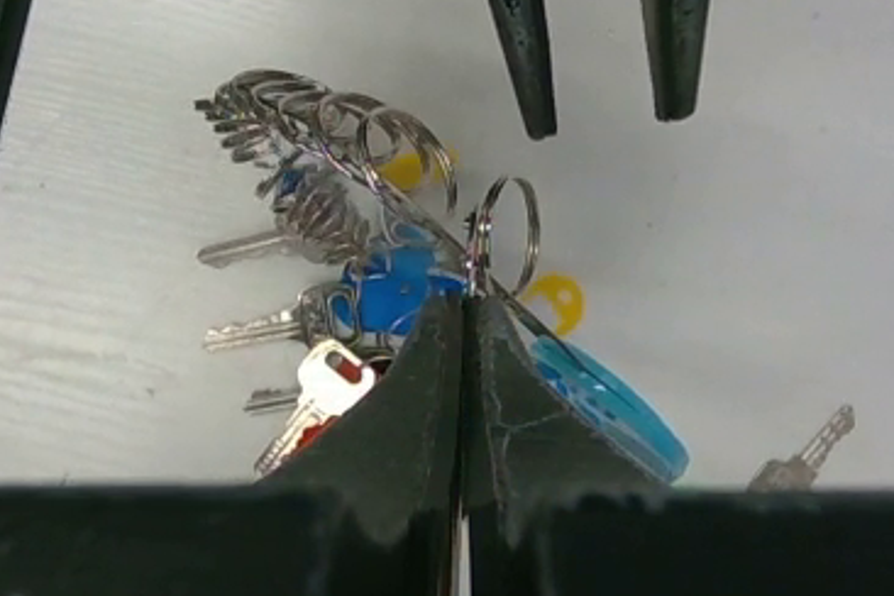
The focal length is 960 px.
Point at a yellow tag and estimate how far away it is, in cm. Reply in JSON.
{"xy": [563, 294], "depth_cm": 33.8}
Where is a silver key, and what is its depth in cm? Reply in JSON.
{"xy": [834, 433], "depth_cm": 35.6}
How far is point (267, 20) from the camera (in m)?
0.319
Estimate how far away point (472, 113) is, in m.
0.331
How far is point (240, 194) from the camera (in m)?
0.318
